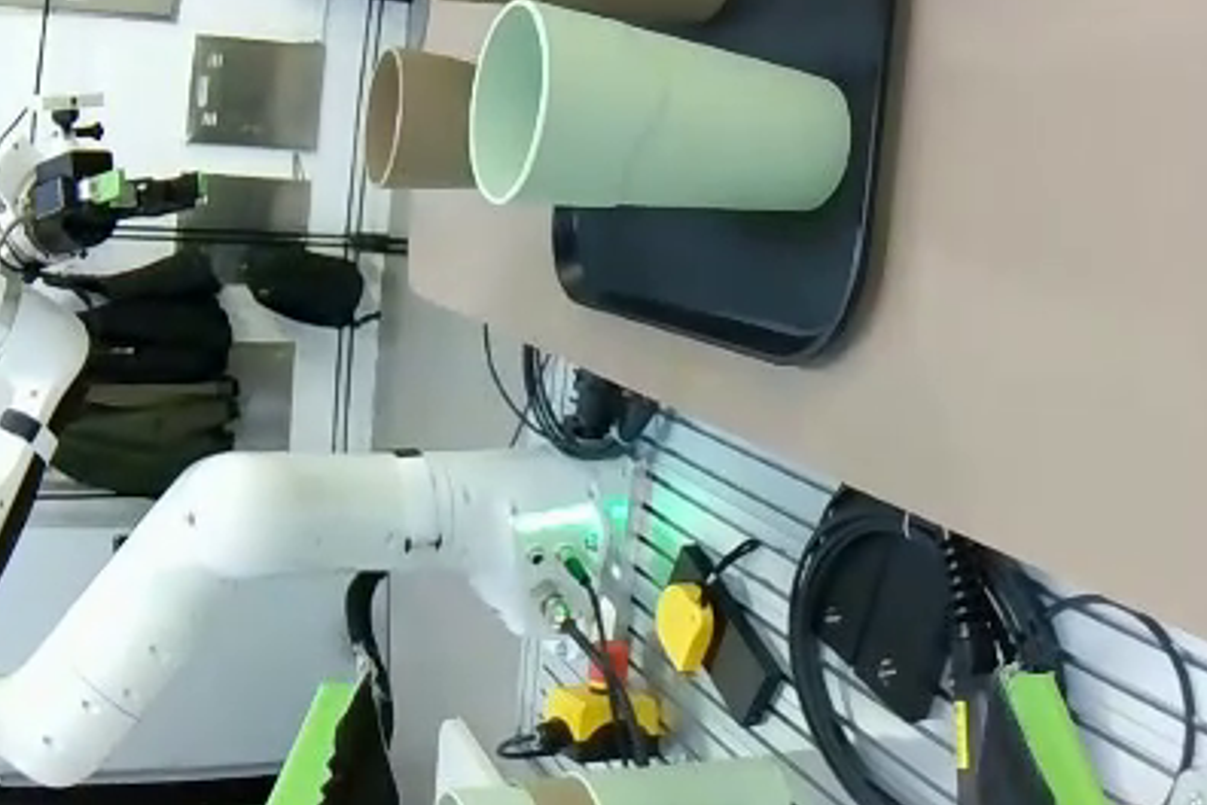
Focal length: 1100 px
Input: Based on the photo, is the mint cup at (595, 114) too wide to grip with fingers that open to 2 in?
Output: Yes.
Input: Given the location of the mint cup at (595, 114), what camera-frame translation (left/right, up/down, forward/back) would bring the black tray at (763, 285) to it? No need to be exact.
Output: Left by 3 in, then up by 2 in, then back by 5 in.
